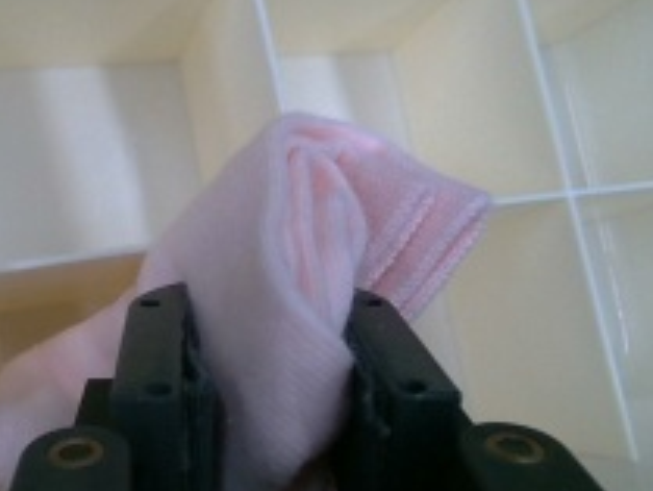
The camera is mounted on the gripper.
**Question:** At what distance from the camera does the bunched pink cloth seen at (301, 261) appear?
**Answer:** ~9.0 cm

**Question:** What's the camera depth reading for pixel (463, 276)?
**Answer:** ~18.8 cm

**Question:** How far into the scene is pixel (642, 167), counting from the camera?
**Answer:** ~21.2 cm

